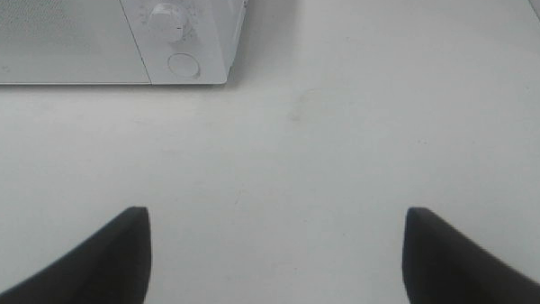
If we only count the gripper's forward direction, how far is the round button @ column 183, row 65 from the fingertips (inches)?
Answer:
Approximately 16.0 in.
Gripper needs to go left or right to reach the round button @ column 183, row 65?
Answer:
Looks like left.
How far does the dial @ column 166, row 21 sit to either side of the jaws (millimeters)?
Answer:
Should be 104 mm to the left.
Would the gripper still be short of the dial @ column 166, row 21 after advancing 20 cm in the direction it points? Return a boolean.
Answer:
true
